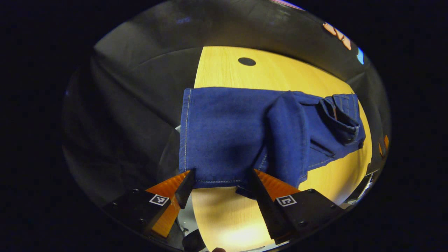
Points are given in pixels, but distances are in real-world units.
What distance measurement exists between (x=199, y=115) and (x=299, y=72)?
389 mm

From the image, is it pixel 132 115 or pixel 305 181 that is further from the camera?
pixel 132 115

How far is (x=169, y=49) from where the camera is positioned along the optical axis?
279 mm

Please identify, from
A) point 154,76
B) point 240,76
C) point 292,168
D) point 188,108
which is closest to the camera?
point 292,168

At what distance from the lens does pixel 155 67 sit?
0.318m

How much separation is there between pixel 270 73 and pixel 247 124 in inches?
8.08

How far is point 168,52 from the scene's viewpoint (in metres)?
0.290

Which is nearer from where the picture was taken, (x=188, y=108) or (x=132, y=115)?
(x=188, y=108)

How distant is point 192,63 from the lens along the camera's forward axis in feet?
1.240

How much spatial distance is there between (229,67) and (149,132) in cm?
49.3

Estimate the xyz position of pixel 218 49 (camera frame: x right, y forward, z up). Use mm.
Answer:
(-18, 292, 297)

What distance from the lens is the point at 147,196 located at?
0.057 meters

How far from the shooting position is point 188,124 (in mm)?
173

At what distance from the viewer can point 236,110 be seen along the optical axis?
185 millimetres

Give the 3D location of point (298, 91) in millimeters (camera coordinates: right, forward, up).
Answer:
(191, 227, 105)

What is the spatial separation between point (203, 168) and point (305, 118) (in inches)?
6.94

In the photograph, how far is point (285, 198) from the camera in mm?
61

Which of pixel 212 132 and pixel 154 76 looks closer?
pixel 212 132

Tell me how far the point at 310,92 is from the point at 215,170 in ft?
1.159

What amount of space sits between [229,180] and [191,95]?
6.73 inches

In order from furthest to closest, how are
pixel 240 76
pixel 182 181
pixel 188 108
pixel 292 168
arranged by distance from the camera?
pixel 240 76 > pixel 188 108 > pixel 292 168 > pixel 182 181

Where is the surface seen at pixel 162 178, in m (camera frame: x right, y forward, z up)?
(-0.378, 0.547, -0.354)

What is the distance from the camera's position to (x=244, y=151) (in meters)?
0.162
